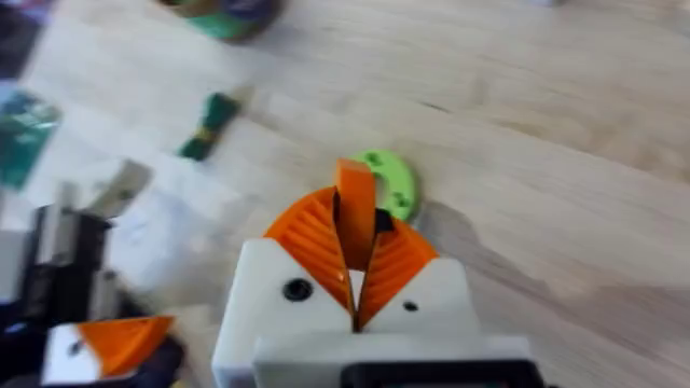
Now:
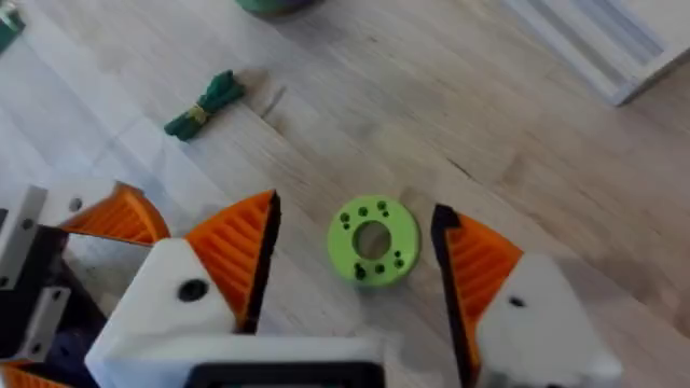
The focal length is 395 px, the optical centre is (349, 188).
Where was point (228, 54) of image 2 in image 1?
[214, 80]
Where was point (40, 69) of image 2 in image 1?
[74, 145]
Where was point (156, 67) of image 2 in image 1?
[163, 112]
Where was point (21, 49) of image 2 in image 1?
[57, 135]
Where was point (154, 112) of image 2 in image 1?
[167, 146]
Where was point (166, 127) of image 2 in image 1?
[177, 152]
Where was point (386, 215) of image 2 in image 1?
[379, 164]
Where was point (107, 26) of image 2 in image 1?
[119, 94]
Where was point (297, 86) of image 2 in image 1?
[278, 87]
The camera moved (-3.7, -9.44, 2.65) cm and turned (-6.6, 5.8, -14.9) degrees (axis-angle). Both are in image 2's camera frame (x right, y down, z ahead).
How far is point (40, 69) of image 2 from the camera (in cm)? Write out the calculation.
Match in image 1: (74, 145)
Lens distortion: small
Corrected for the turn = (74, 145) rotated by (6.6, -5.8, 14.9) degrees = (30, 10)
Disparity in y = 10 - 69 = -59 px
Pixels from centre = 10 - 188 = -178 px
Depth = (focal length * move down - pixels from centre * move ahead) / disparity = (395 * (-9.44) - (-178) * 2.65) / (-59) = (-3728.8 - (-471.7)) / (-59) = -3257.1 / (-59) = 55.2 cm
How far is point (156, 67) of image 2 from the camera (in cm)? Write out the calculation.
Match in image 1: (163, 112)
Lens distortion: small
Corrected for the turn = (163, 112) rotated by (6.6, -5.8, 14.9) degrees = (139, 3)
Disparity in y = 3 - 67 = -64 px
Pixels from centre = 3 - 188 = -185 px
Depth = (focal length * move down - pixels from centre * move ahead) / disparity = (395 * (-9.44) - (-185) * 2.65) / (-64) = (-3728.8 - (-490.25)) / (-64) = -3238.55 / (-64) = 50.6 cm
